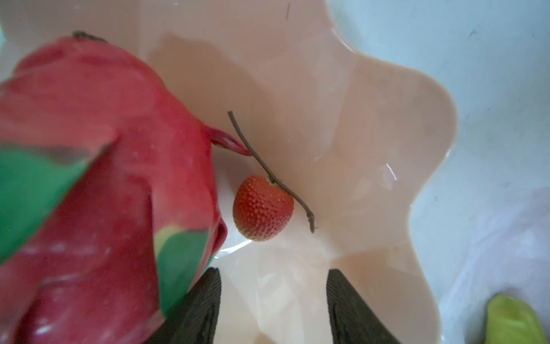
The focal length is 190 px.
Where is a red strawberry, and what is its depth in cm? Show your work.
Position in the image: (262, 204)
Endpoints: (240, 233), (278, 186)
Size in pixels = √((278 − 240)² + (233 − 186)²) = 60 px
True size ≈ 3.5 cm
Depth = focal length × true size ÷ size in pixels = 190 × 3.5 ÷ 60 = 11.1 cm
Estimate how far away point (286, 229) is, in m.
0.142
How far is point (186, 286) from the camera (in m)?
0.068
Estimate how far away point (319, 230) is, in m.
0.140
